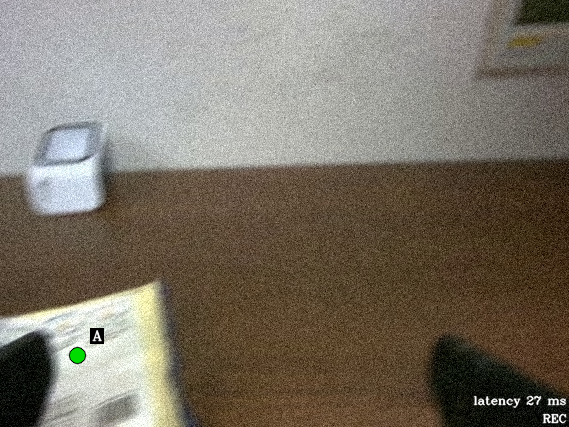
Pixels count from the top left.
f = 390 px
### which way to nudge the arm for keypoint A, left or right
Left

